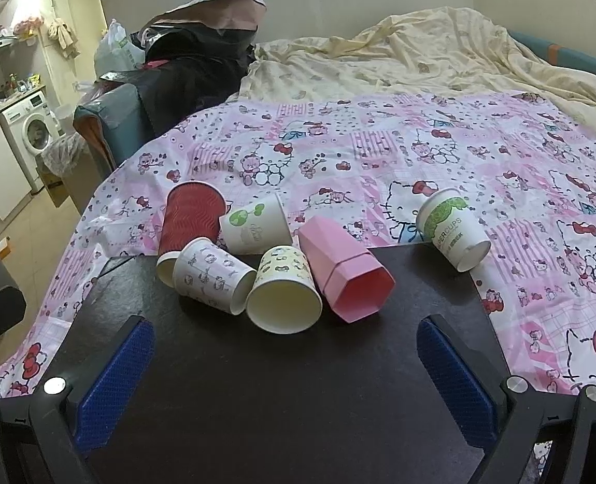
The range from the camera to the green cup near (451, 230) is 33.0 cm.
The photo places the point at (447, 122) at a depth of 62.9 cm.
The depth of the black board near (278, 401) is 25.8 cm.
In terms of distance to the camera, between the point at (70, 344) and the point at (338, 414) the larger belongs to the point at (70, 344).
